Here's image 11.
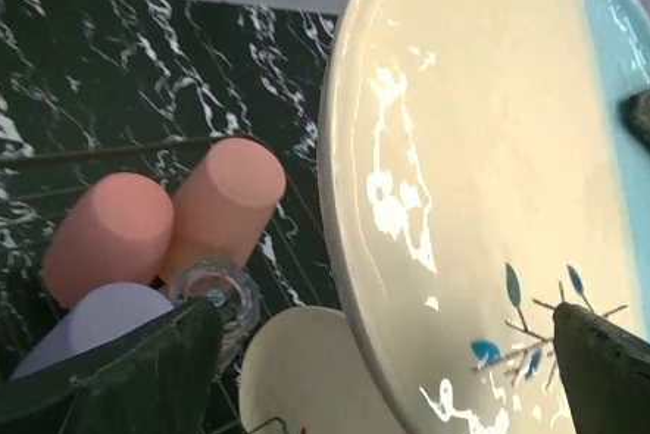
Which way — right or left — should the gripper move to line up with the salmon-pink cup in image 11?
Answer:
left
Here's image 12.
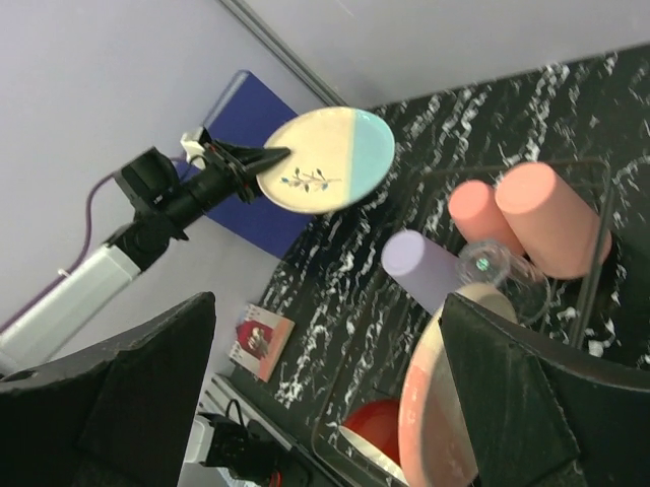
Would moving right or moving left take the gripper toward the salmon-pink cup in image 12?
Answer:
right
